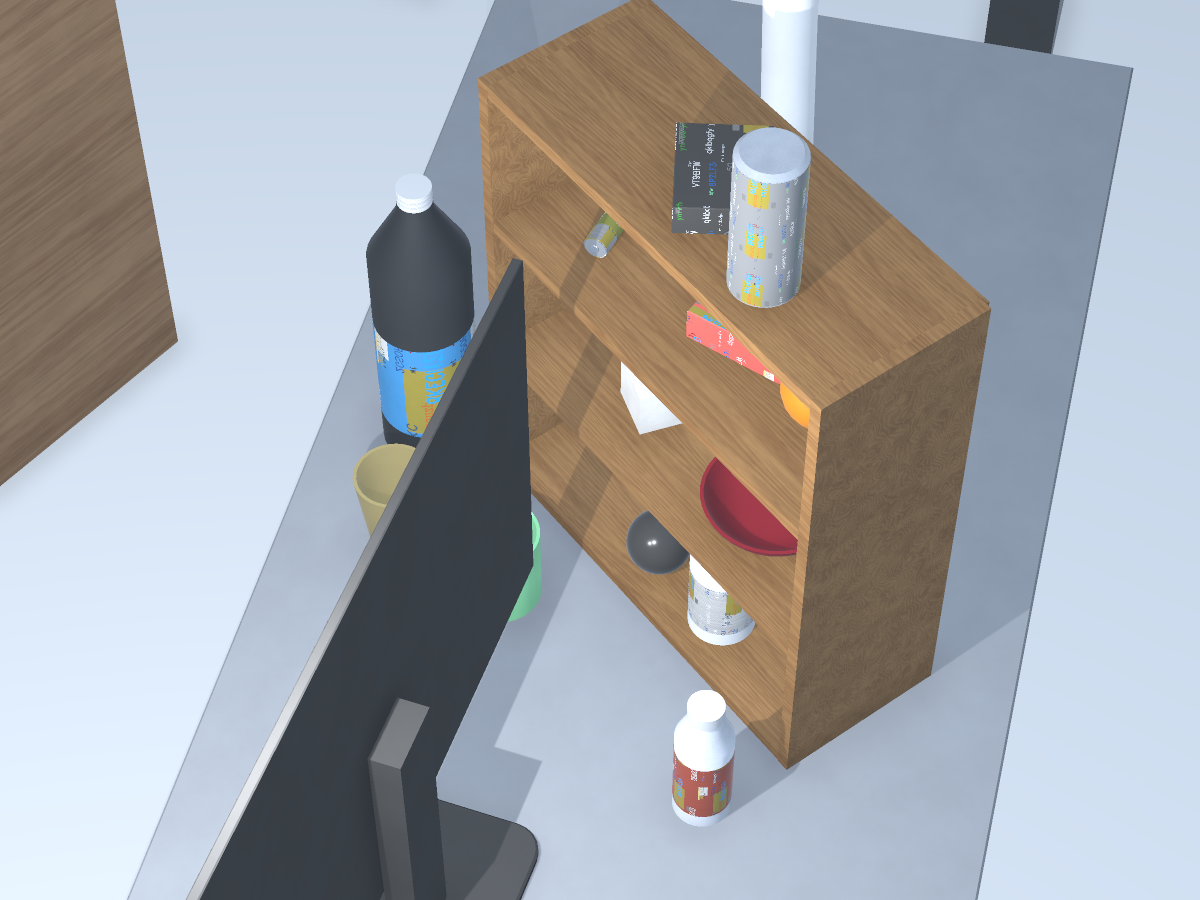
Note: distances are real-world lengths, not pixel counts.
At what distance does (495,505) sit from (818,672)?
11.59 inches

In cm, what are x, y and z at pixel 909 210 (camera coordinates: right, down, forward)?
(29.9, -23.2, 264.4)

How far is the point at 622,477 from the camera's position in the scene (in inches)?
88.07

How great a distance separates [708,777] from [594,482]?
1.188 feet

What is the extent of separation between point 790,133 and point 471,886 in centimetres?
67.8

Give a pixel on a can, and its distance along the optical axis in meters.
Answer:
[767, 216], 1.868 meters

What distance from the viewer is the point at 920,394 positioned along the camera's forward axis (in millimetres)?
1962

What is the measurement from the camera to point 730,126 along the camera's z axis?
6.634 ft

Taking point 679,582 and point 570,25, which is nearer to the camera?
point 679,582

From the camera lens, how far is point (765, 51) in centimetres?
219.0

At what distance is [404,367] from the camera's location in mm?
2345

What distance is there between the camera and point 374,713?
6.283 feet

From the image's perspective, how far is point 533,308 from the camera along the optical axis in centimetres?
231.8

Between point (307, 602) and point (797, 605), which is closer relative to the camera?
point (797, 605)

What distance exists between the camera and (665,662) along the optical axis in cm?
231.3

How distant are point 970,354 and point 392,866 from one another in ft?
1.868

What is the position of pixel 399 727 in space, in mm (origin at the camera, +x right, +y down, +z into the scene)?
(-142, 197, 1940)

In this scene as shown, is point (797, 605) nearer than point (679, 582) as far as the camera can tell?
Yes
